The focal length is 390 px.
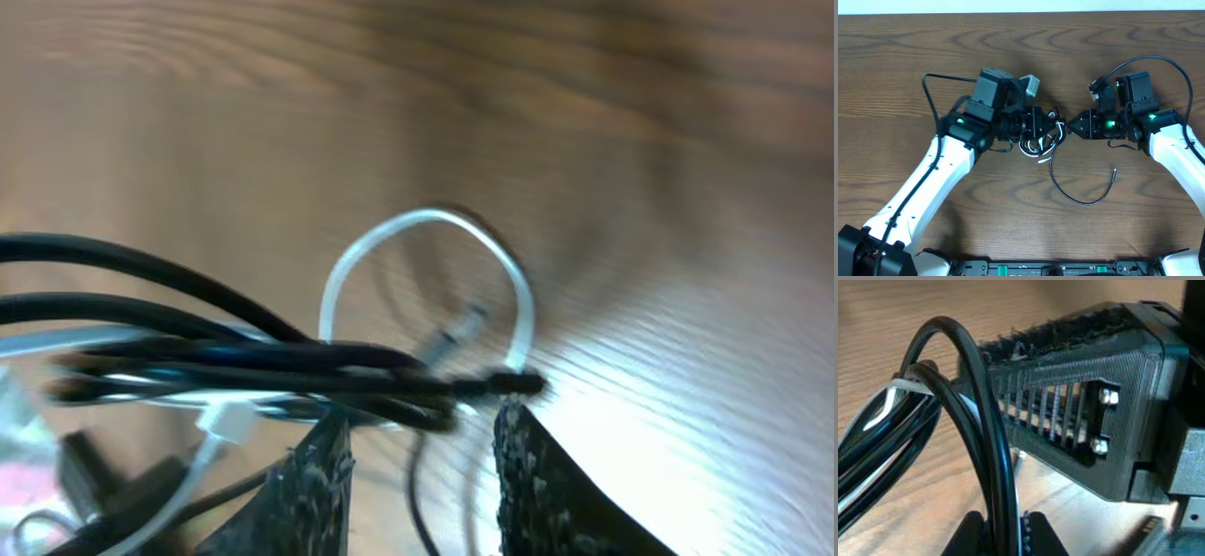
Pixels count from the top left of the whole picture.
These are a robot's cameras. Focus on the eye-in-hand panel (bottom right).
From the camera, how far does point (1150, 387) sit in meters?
0.127

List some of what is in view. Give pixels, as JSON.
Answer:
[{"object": "black cable", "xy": [988, 399]}]

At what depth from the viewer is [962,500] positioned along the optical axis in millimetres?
332

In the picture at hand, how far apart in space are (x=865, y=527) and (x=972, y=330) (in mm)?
175

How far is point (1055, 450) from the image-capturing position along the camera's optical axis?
0.148 meters

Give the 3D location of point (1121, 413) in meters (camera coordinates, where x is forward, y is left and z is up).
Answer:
(0.131, -0.033, 0.002)

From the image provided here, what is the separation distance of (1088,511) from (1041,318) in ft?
0.783

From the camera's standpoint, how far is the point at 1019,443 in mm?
150

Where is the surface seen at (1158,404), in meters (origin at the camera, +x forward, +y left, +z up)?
(0.131, -0.045, 0.005)

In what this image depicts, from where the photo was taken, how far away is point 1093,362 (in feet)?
0.411

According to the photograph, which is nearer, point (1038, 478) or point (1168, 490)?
point (1168, 490)

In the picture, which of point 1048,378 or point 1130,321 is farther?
point 1130,321

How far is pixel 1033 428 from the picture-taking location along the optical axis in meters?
0.151

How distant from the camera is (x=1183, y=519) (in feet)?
0.447

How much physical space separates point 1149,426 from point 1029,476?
272mm

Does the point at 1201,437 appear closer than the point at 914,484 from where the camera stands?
Yes

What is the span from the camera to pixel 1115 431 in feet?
0.443

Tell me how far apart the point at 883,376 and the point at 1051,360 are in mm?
177
